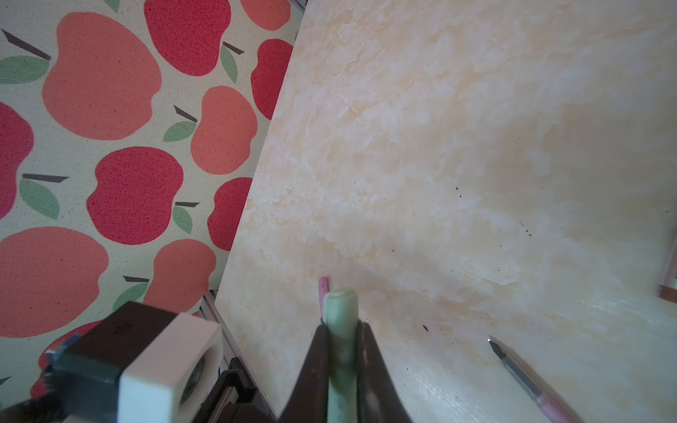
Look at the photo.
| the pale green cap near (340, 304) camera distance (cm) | 9.3 |
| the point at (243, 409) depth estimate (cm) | 14.1 |
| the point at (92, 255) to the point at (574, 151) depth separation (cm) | 24.9 |
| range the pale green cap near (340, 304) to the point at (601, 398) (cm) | 20.6 |
